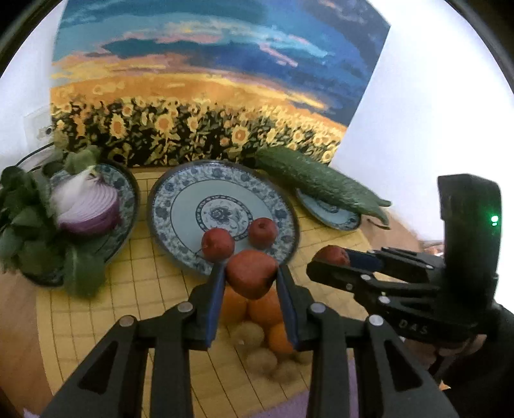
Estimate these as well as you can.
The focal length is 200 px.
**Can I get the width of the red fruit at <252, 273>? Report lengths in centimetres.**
3.0 centimetres.

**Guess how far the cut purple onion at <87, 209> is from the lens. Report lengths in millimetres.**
119 millimetres.

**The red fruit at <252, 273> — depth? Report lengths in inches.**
4.3 inches.

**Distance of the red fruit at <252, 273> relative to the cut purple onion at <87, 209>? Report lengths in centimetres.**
13.8 centimetres.

